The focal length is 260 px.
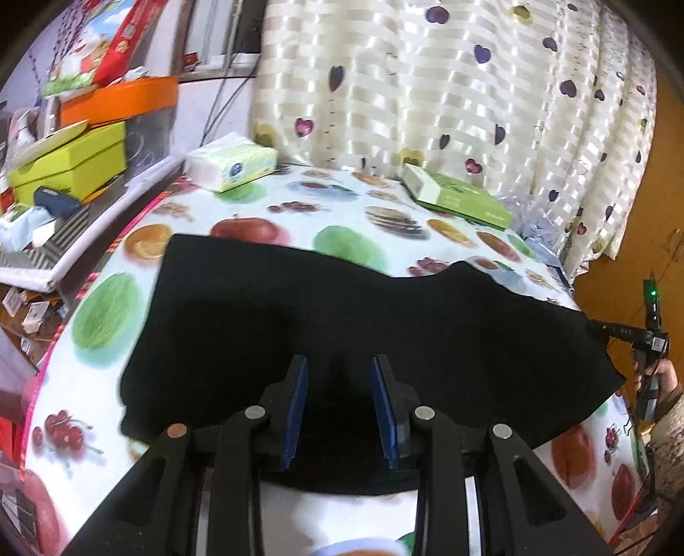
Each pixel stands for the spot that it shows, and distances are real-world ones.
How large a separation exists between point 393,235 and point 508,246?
11.19 inches

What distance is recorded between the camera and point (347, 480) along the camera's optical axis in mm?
123

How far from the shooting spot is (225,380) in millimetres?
133

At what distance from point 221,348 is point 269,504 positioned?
98 mm

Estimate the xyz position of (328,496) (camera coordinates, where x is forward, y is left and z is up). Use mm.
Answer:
(120, 5, -117)

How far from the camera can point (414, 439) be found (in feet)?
0.226

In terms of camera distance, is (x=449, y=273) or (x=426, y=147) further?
(x=426, y=147)

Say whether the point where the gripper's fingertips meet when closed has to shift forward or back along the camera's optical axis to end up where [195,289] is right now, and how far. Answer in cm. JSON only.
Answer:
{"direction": "forward", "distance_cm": 2.9}

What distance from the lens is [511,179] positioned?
583 millimetres

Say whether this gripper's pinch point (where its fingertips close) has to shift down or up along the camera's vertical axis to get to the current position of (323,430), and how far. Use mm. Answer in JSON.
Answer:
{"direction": "down", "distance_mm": 43}

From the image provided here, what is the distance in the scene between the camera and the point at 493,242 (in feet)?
1.404

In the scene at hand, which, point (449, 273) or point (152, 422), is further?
point (449, 273)

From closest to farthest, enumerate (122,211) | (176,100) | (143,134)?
1. (122,211)
2. (143,134)
3. (176,100)

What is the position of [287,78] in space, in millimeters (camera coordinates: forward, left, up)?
(347, 89, 387)

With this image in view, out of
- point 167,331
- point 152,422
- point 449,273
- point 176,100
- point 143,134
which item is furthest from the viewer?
point 176,100

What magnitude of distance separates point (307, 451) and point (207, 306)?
108 millimetres

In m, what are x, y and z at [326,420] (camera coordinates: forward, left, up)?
(0.140, 0.006, -0.072)

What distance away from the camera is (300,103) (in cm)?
45.4

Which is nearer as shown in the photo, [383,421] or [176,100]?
[383,421]

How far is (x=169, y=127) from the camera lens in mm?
446

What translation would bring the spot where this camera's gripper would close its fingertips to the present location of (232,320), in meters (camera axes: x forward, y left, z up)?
(0.026, 0.066, 0.019)

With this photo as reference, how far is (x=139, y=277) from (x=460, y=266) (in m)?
0.351

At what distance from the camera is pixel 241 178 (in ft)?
1.222

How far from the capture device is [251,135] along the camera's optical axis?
43.8cm

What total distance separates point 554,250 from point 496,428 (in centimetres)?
106.8

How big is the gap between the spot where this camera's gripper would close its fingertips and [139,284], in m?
0.202

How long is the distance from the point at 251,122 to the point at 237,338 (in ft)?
1.535
